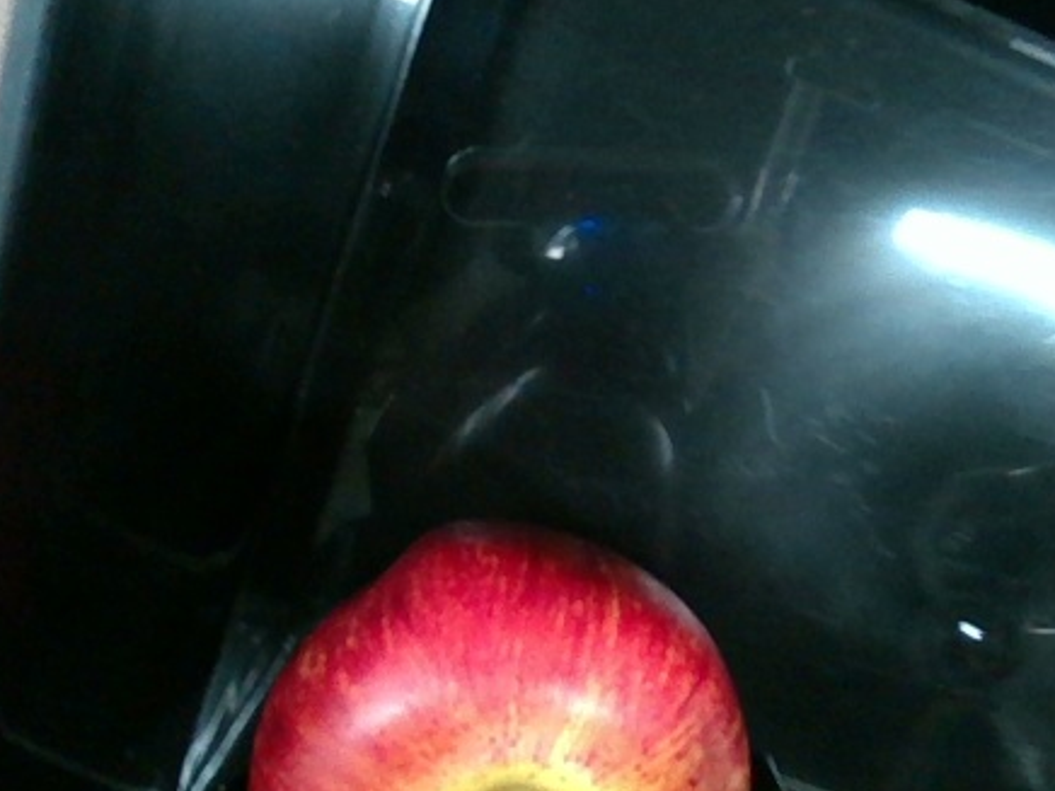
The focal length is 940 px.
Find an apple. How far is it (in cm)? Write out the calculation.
Location: (502, 770)
Endpoints: (250, 778), (748, 778)
Apparent span = 748 - 250 = 498 px
True span ≈ 6.7 cm
Depth = focal length × true span / apparent span = 940 × 6.7 / 498 = 12.6 cm
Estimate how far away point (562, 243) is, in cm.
17.8
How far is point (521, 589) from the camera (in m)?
0.123
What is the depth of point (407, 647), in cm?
11.8
